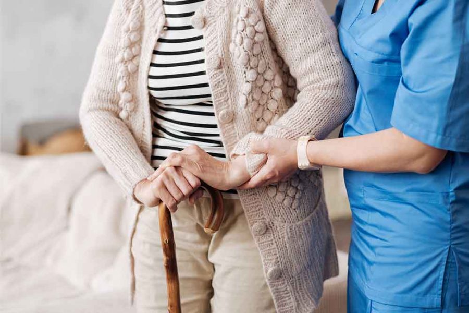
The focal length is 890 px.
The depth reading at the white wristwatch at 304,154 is one hundred fifty-seven centimetres.
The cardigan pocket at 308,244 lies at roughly one hundred seventy centimetres from the camera.
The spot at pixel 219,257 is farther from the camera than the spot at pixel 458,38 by thirty-three centimetres.
